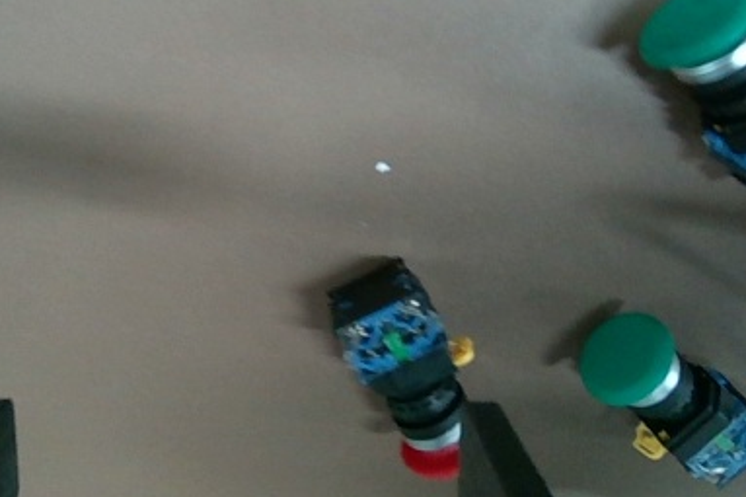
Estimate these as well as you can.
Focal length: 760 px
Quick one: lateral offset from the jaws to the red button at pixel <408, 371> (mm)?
54 millimeters right

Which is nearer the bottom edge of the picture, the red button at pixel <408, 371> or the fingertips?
the fingertips

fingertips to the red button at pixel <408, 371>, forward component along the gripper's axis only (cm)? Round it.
about 11 centimeters

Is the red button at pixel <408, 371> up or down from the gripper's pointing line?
down

